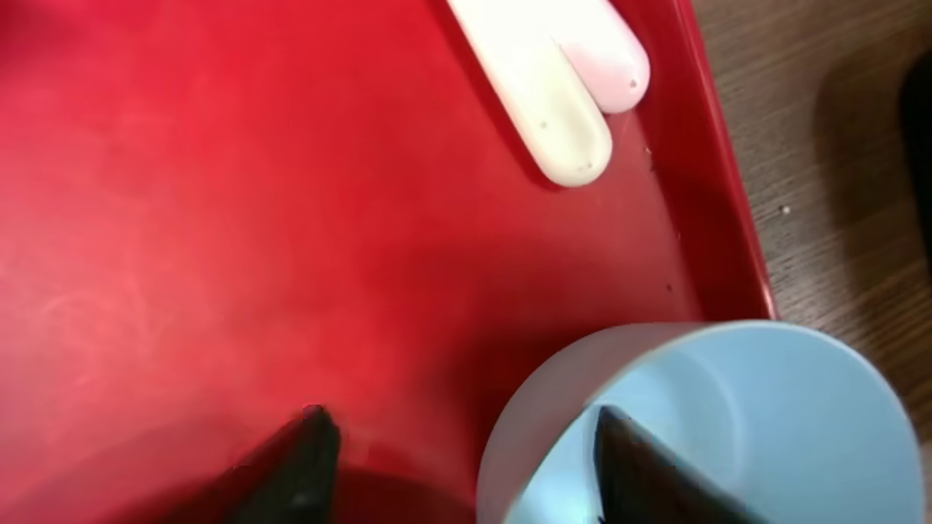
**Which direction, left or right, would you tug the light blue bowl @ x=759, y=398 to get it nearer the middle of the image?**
Left.

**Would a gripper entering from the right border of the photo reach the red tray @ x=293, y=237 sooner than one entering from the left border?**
No.

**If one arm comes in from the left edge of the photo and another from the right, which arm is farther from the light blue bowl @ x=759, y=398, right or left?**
Left.

